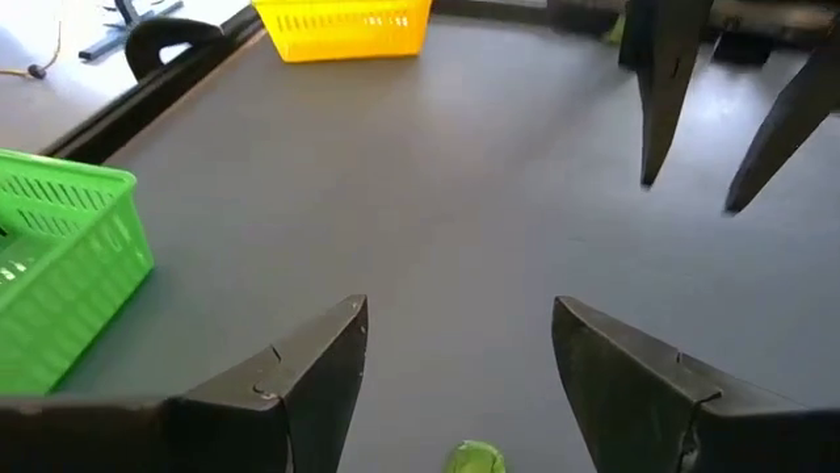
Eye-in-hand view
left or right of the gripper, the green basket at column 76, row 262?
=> left
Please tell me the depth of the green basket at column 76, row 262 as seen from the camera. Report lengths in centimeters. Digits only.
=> 17.7
